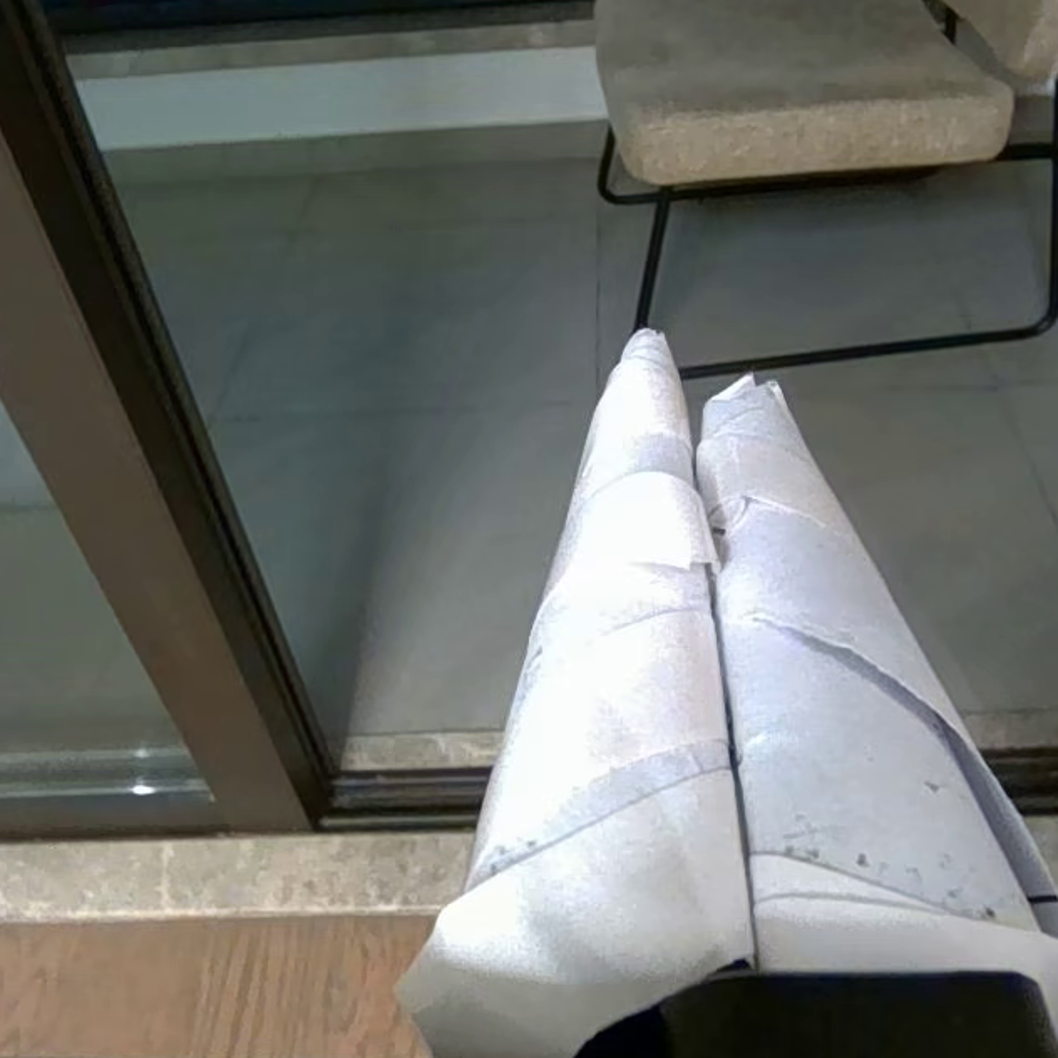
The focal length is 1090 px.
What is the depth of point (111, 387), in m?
0.729
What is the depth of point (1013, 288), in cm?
180.0
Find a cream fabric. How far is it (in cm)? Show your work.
Position in the image: (777, 72)
Edge pixels: (604, 85), (966, 57)
Span in the image = √((966 − 604)² + (85 − 57)²) = 363 px
Real span ≈ 51.9 cm
Distance from the camera = focal length × real span / span in the image = 1090 × 51.9 / 363 = 155.8 cm
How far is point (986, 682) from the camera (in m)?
1.252
